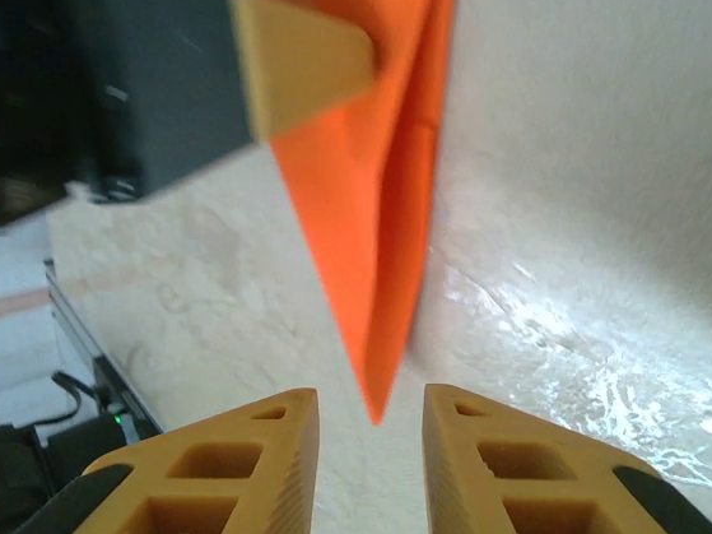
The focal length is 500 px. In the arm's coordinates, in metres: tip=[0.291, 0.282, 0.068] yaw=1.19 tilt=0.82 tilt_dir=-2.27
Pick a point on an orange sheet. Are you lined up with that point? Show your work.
Orange sheet: pixel (356, 167)
Spot straight below the gripper: (529, 319)
Error right in the picture: about -0.059 m
Error up in the picture: about 0.037 m
Picture right, in the arm's axes = (cos(yaw), sin(yaw)) = (cos(1.19), sin(1.19)) = (0.372, 0.928)
Picture up, in the arm's axes = (-sin(yaw), cos(yaw)) = (-0.928, 0.372)
Move = error right * picture right + error up * picture up = -0.059 * (0.372, 0.928) + 0.037 * (-0.928, 0.372) = (-0.056, -0.041) m
Target = tip + move = (0.291, 0.282) + (-0.056, -0.041) = (0.235, 0.241) m
Distance to move = sqrt((-0.056)^2 + (-0.041)^2) = 0.069 m
Lined up (within 0.02 m)? 0.069 >= 0.02, so no
